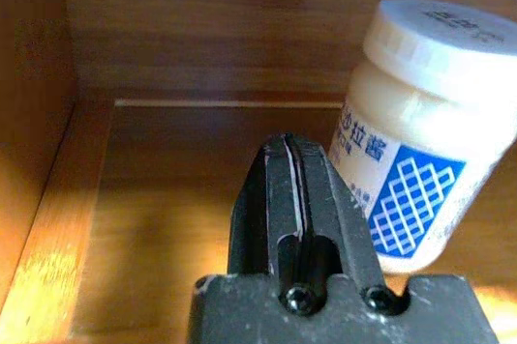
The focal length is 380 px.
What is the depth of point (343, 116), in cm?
14.3
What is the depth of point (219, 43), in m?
0.222
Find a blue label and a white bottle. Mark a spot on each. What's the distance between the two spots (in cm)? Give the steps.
Blue label: pixel (420, 180), depth ≈ 12.5 cm
White bottle: pixel (443, 83), depth ≈ 10.8 cm
Offset in the image plane ≈ 3.0 cm
Depth offset = 12.5 - 10.8 = 1.7 cm
Distance = √(offset in the image plane² + depth offset²) = √(3.0² + 1.7²) = 3.4 cm
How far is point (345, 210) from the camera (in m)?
0.075
